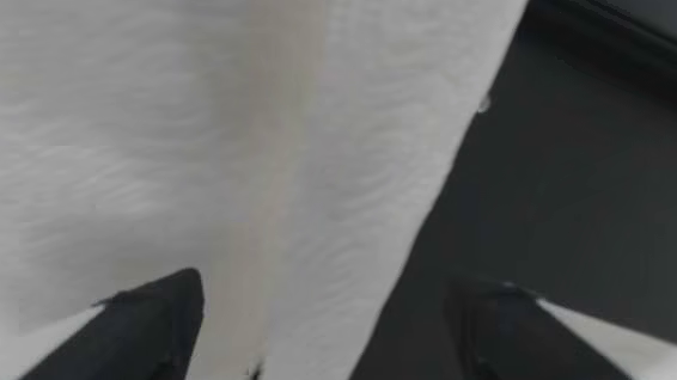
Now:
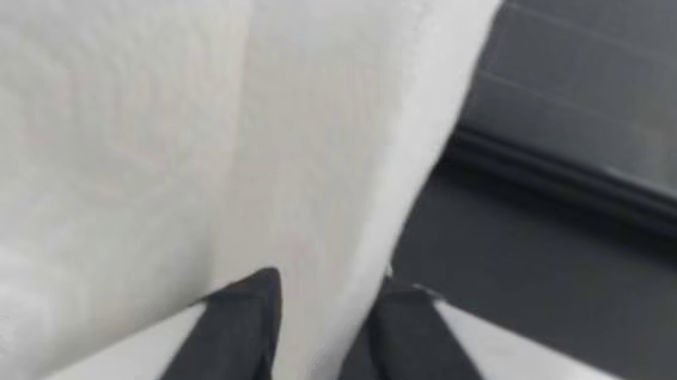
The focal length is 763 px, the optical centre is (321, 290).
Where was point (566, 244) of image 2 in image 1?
[654, 117]
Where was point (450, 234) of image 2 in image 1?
[542, 92]
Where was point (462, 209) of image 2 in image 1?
[555, 71]
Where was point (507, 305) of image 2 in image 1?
[594, 163]
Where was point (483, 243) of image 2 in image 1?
[574, 104]
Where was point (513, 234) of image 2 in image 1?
[604, 101]
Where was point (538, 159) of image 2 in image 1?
[637, 31]
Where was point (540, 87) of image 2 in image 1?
out of view
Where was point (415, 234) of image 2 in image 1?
[509, 87]
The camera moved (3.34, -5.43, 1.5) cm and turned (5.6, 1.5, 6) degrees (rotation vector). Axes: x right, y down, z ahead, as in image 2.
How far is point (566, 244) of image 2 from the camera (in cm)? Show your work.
Same point in image 1: (654, 117)
Lens distortion: small
With the camera's turn undone = (654, 117) rotated by (-5.6, -1.5, -6) degrees = (609, 164)
Parallax in y = 164 - 244 = -80 px
Pixels from centre = 164 - 290 = -126 px
Depth = (focal length * move down - pixels from centre * move ahead) / parallax = (763 * (-5.43) - (-126) * 1.5) / (-80) = (-4143.09 - (-189)) / (-80) = -3954.09 / (-80) = 49.4 cm
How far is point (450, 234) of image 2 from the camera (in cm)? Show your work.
Same point in image 1: (542, 92)
Lens distortion: small
With the camera's turn undone = (542, 92) rotated by (-5.6, -1.5, -6) degrees = (499, 151)
Parallax in y = 151 - 234 = -83 px
Pixels from centre = 151 - 290 = -139 px
Depth = (focal length * move down - pixels from centre * move ahead) / parallax = (763 * (-5.43) - (-139) * 1.5) / (-83) = (-4143.09 - (-208.5)) / (-83) = -3934.59 / (-83) = 47.4 cm
